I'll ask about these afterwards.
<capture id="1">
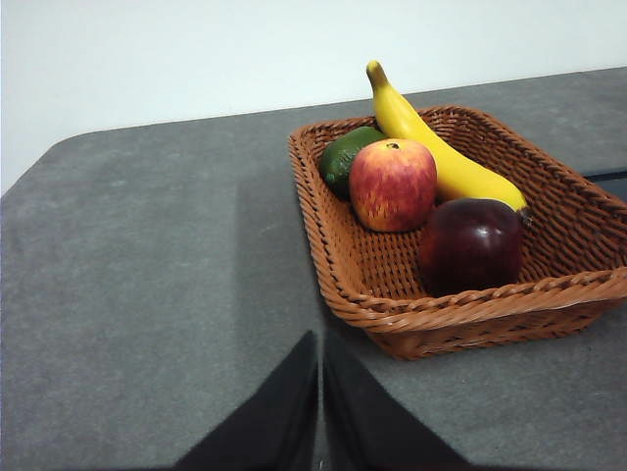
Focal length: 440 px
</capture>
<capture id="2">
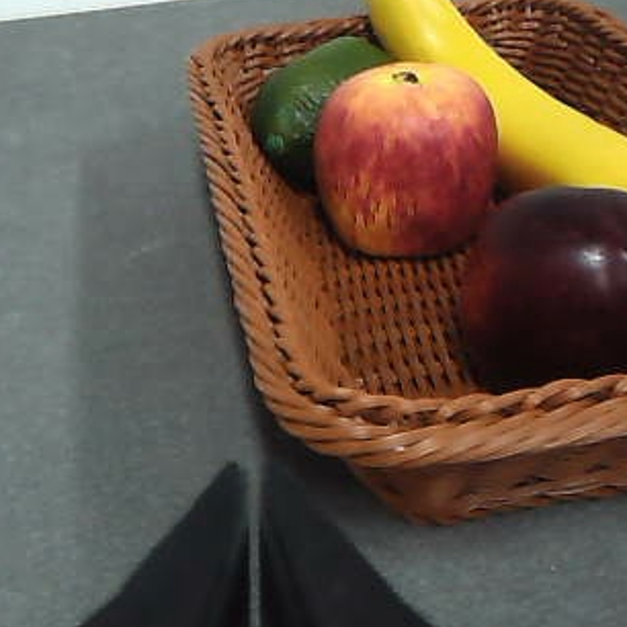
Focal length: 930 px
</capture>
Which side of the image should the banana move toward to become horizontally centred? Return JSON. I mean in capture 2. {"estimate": "left"}
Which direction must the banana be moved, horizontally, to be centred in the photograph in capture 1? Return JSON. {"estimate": "left"}
